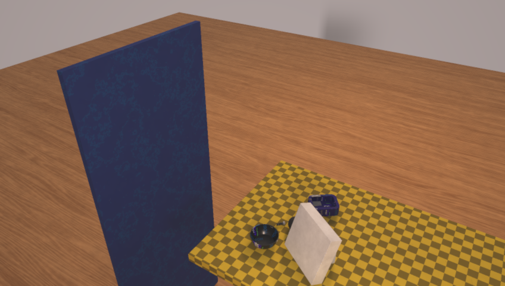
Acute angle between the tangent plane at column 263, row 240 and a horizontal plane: 0 deg
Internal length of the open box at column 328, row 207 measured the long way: 0.070 m
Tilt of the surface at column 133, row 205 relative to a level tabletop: 90 deg
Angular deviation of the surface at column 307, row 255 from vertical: 16 deg
